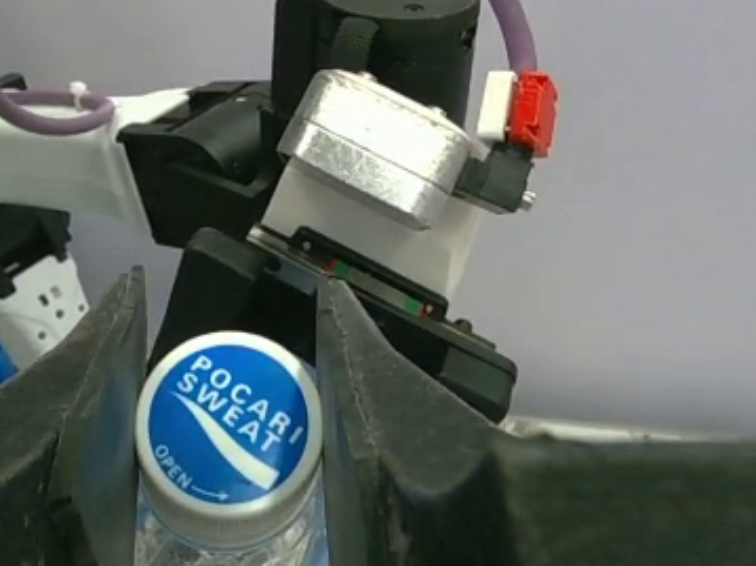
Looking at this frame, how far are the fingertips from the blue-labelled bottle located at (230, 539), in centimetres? 4.1
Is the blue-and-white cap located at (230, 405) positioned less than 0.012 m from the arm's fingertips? No.
